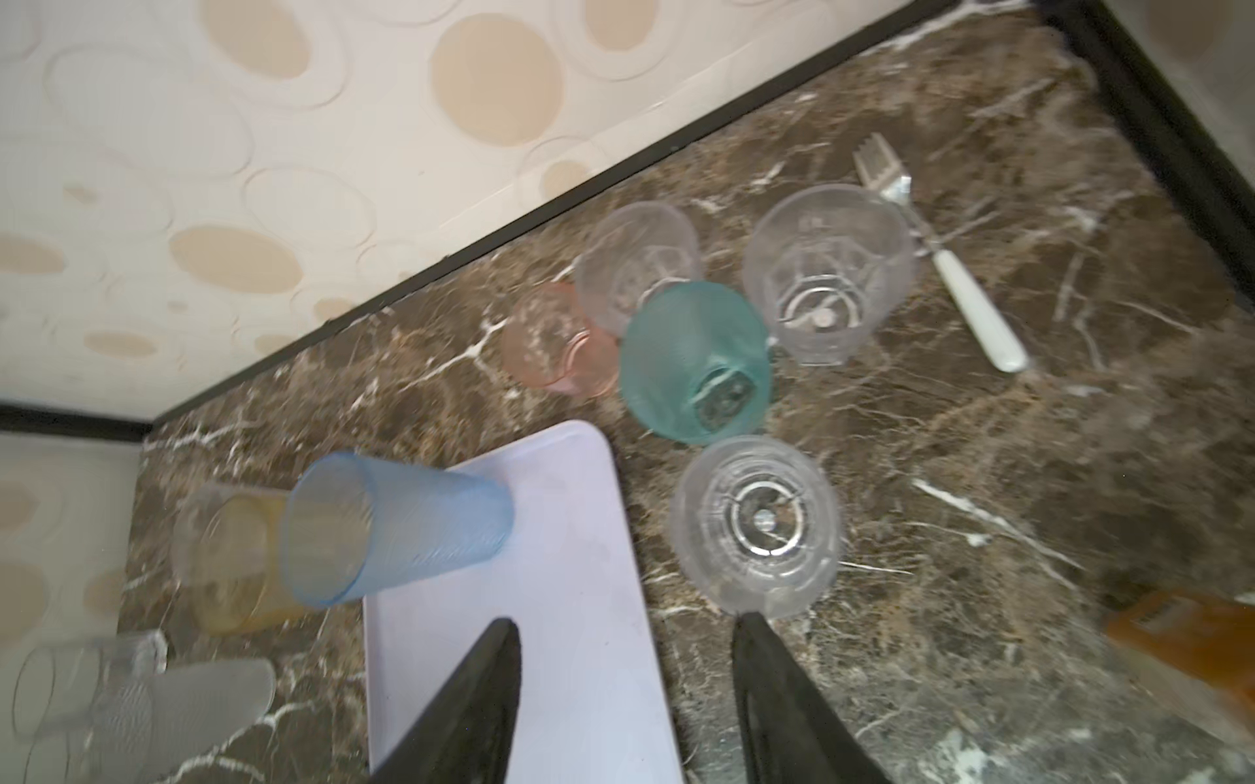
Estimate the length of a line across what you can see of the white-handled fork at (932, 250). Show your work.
True size ≈ 17.9 cm
Edge pixels: (863, 144), (1012, 372)
Size in the image = √((1012 - 863)² + (372 - 144)²) = 272 px
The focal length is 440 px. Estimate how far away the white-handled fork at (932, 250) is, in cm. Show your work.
Distance = focal length × true size / size in the image = 440 × 17.9 / 272 = 29.0 cm
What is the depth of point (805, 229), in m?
0.263
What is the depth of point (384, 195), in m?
0.426
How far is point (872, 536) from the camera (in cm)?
27.6
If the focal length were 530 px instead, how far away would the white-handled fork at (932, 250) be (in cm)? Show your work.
Distance = focal length × true size / size in the image = 530 × 17.9 / 272 = 34.9 cm
